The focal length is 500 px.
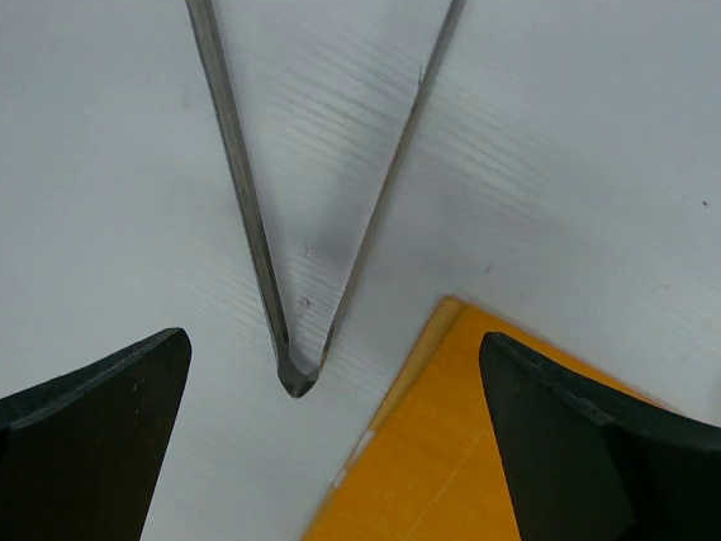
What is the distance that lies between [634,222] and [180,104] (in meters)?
0.217

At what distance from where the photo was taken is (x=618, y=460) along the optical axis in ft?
0.239

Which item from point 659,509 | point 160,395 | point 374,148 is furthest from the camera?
point 374,148

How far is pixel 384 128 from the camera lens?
226 millimetres

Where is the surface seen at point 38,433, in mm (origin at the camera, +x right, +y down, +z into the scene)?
(-53, 27, 79)

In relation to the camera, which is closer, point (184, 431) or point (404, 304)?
point (404, 304)

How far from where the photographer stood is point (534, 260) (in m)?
0.235

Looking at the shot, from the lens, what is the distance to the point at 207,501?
278 mm

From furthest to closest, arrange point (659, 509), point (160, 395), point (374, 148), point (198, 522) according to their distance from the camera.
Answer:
point (198, 522) → point (374, 148) → point (160, 395) → point (659, 509)

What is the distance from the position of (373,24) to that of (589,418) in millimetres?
191

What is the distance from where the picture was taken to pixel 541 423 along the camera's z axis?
102mm

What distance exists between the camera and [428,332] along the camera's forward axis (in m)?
0.245

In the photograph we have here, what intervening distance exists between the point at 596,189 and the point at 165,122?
20.2cm

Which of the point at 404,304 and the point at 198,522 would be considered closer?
the point at 404,304

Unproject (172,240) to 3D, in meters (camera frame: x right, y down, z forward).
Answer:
(-0.093, -0.015, 0.245)

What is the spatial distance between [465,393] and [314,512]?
111mm

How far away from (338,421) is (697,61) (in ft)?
0.767

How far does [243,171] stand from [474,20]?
4.80 inches

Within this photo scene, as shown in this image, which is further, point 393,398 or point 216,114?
point 393,398

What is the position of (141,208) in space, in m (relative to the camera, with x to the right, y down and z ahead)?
(-0.108, -0.031, 0.242)

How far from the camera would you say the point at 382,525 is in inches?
10.64

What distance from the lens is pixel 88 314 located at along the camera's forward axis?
0.258 metres

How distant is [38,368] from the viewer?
0.878 feet
